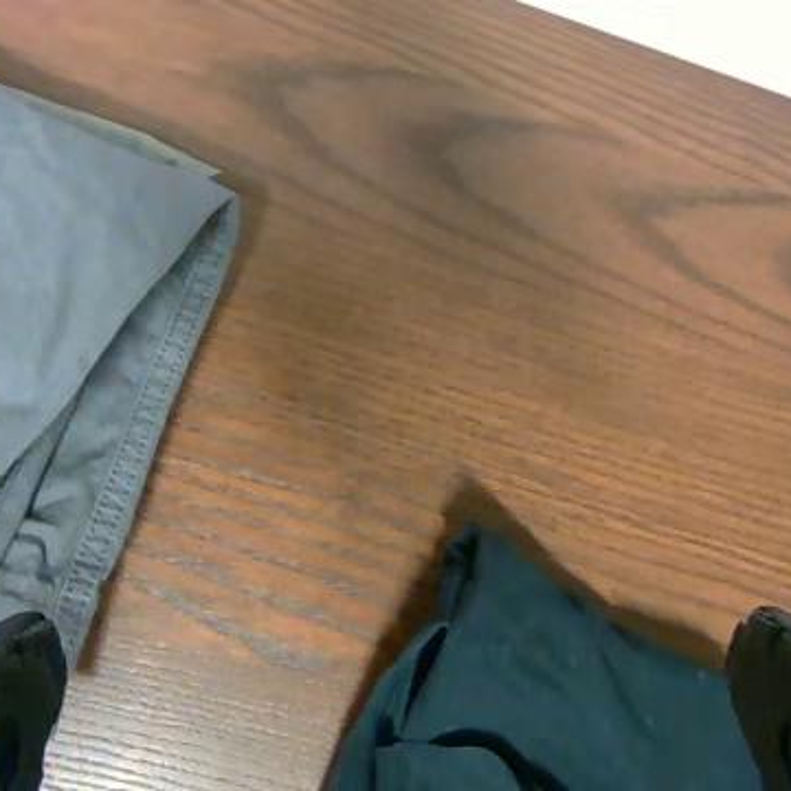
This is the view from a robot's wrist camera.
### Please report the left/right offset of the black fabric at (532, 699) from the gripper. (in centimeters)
5.7 centimeters to the right.

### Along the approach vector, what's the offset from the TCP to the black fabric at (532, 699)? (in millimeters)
Roughly 143 millimeters.

